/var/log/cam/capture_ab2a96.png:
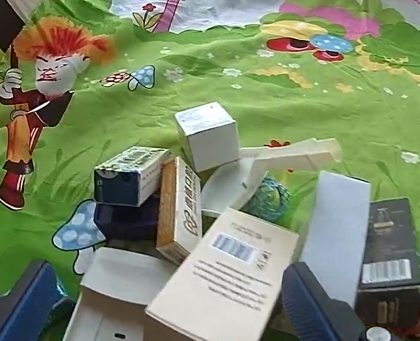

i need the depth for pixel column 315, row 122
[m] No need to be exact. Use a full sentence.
In this image, the depth of pixel column 315, row 122 is roughly 0.32 m.
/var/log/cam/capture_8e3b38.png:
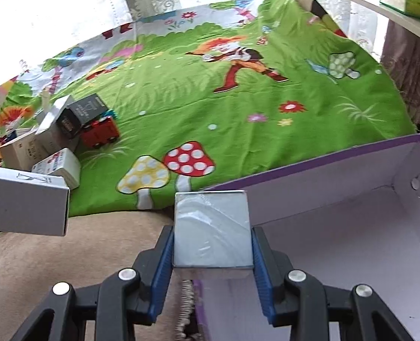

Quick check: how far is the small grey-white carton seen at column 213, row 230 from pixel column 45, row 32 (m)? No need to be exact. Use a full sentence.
The real-world distance between the small grey-white carton seen at column 213, row 230 and pixel column 45, row 32 is approximately 0.88 m.
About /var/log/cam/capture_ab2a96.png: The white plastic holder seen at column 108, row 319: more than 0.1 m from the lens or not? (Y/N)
Y
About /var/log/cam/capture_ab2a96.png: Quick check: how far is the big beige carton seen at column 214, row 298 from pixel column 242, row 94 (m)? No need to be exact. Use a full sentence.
The Euclidean distance from the big beige carton seen at column 214, row 298 to pixel column 242, row 94 measures 0.24 m.
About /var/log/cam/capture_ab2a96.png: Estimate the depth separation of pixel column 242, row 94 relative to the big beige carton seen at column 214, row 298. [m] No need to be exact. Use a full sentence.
Relative to the camera, pixel column 242, row 94 is deeper than the big beige carton seen at column 214, row 298 by 0.20 m.
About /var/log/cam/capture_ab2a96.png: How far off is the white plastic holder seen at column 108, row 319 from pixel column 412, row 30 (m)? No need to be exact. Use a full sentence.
The distance from pixel column 412, row 30 to the white plastic holder seen at column 108, row 319 is 0.52 m.
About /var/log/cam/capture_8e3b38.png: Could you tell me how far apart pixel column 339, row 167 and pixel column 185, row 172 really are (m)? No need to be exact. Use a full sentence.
Pixel column 339, row 167 and pixel column 185, row 172 are 0.17 m apart.
